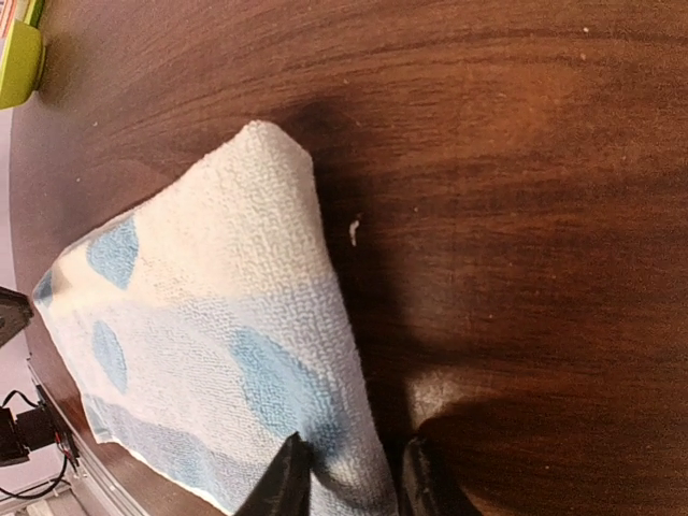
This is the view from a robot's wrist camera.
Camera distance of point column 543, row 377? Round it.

0.07m, roughly.

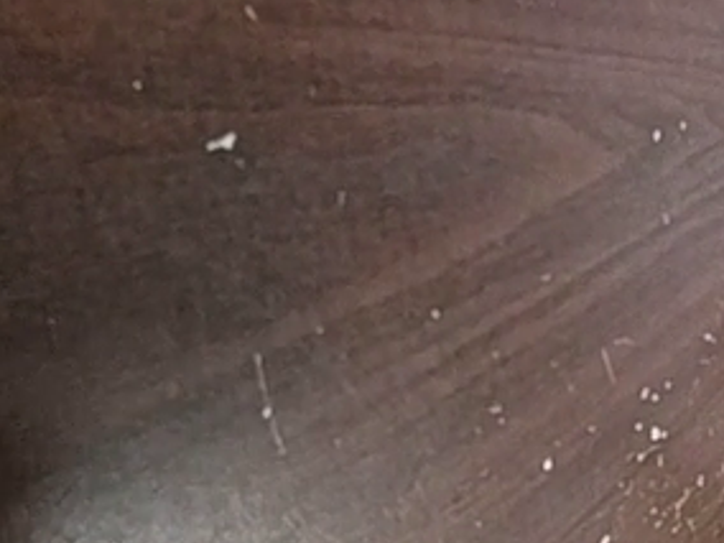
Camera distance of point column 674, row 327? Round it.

0.26m, roughly.

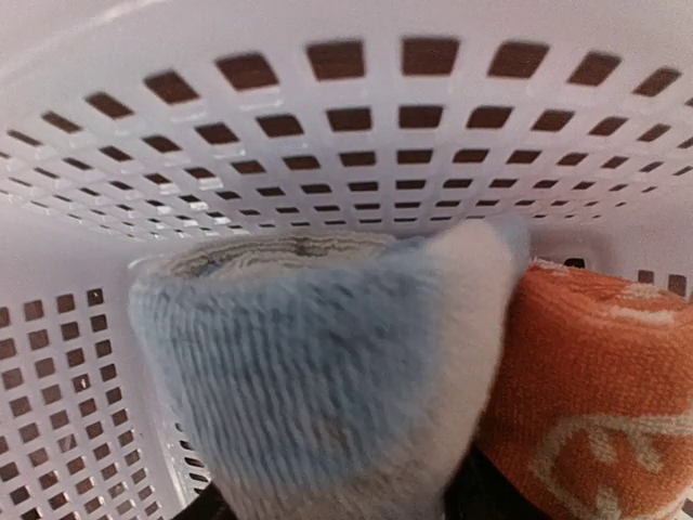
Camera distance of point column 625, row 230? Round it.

0.11m, roughly.

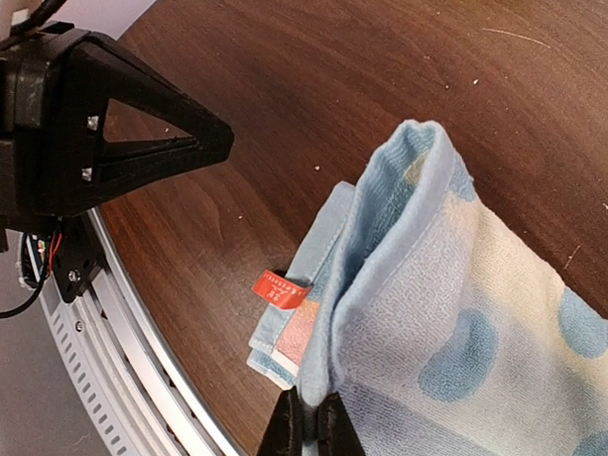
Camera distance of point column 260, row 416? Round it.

0.20m, roughly.

